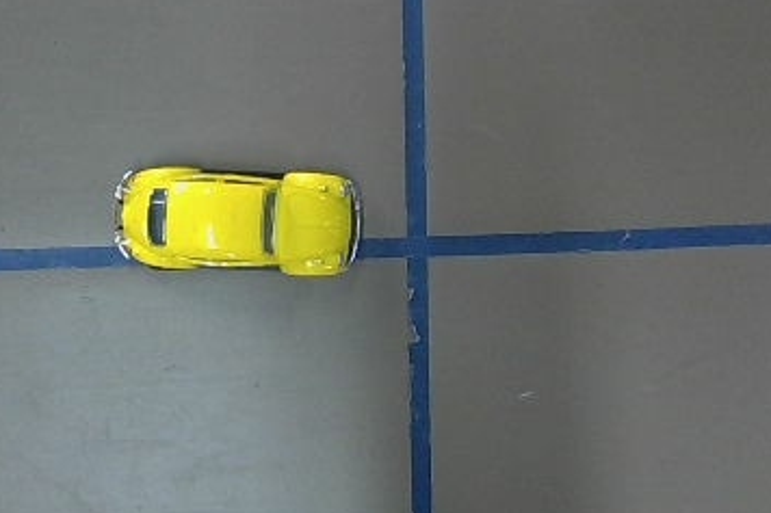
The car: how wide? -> 4.3 centimetres
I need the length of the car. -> 11.3 centimetres
